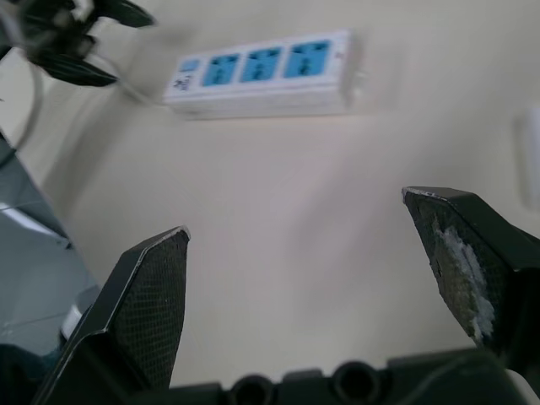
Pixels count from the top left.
Q: Give the depth of the spot at column 162, row 364 relative to the camera. Roughly is fine. Tell me briefly.
A: Looks like 0.07 m.
Q: Tell me: the spot at column 319, row 245 or the spot at column 139, row 23, which is nearer the camera? Tell me briefly.
A: Closer: the spot at column 319, row 245
Q: Depth of the spot at column 316, row 51 from the viewer? Roughly is fine. Tell me briefly.
A: About 0.25 m.
Q: Depth to the spot at column 159, row 267, please. Roughly is fine. Tell me briefly.
A: Roughly 0.08 m from the viewpoint.
Q: Which is nearer to the camera, would you say: the spot at column 207, row 93 or the spot at column 393, row 108? Tell me briefly.
A: The spot at column 393, row 108 sits closer.
